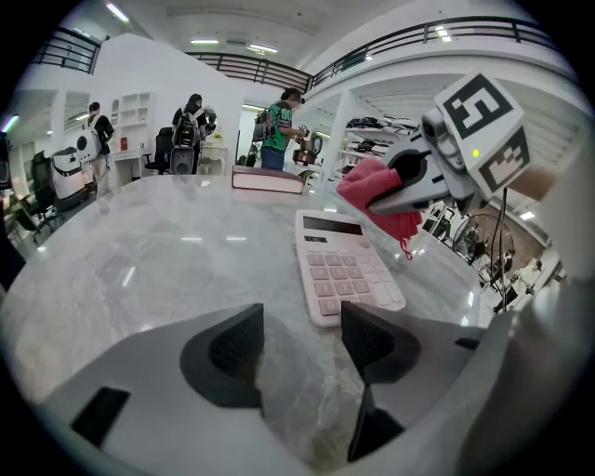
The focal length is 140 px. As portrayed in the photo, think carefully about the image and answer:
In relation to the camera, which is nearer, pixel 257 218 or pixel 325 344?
pixel 325 344

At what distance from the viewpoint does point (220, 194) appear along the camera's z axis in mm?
299

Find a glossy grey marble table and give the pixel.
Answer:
(139, 260)

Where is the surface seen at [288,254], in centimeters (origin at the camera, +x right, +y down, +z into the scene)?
(-1.6, 2.3, 17.8)

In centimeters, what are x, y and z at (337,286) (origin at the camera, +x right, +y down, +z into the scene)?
(3.4, 4.8, 12.7)

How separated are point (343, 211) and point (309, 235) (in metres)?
0.273

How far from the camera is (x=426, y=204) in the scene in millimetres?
115

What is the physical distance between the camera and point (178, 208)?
0.203 meters

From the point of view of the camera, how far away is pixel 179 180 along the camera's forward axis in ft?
1.079

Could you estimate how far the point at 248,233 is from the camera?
19.5 centimetres

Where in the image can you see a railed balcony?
(447, 33)

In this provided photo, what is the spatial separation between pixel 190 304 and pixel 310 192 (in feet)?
1.645

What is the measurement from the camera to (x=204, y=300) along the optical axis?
97 mm

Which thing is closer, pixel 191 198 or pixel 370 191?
pixel 370 191

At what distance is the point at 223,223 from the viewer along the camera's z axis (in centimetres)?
20.1

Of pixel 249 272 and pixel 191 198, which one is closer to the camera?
pixel 249 272

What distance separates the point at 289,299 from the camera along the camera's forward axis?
0.123 m

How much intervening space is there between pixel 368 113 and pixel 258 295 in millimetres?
4432

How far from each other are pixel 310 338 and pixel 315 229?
129 mm
